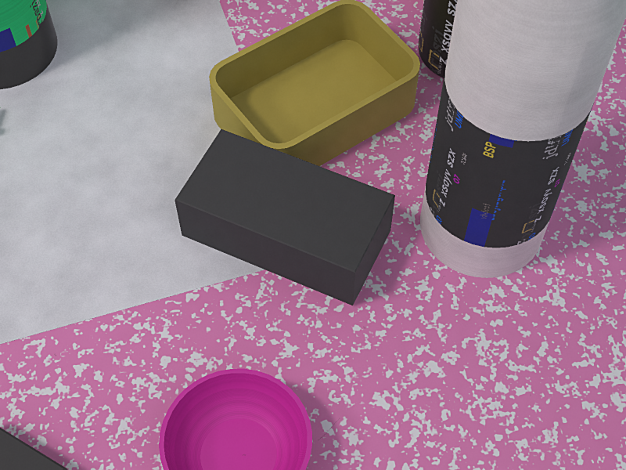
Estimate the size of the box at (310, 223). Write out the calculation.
Actual size ≈ 13.9 cm
Endpoints: (191, 175), (379, 252)
Apparent size = sqrt((379 - 191)^2 + (252 - 175)^2) = 203 px
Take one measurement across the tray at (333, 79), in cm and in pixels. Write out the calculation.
Actual size ≈ 14.6 cm
Endpoints: (233, 132), (404, 43)
Apparent size = sqrt((404 - 233)^2 + (132 - 43)^2) = 193 px
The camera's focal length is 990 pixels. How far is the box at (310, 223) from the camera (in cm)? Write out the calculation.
Depth = focal length * actual size / apparent size = 990 * 13.9 / 203 = 67.8 cm
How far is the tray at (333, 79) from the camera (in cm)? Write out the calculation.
Depth = focal length * actual size / apparent size = 990 * 14.6 / 193 = 74.9 cm
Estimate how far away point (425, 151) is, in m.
0.75
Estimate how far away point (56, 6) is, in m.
0.83
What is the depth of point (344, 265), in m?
0.64
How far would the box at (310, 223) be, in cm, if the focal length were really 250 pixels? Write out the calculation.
Depth = focal length * actual size / apparent size = 250 * 13.9 / 203 = 17.1 cm
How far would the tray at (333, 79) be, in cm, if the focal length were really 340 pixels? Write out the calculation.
Depth = focal length * actual size / apparent size = 340 * 14.6 / 193 = 25.7 cm
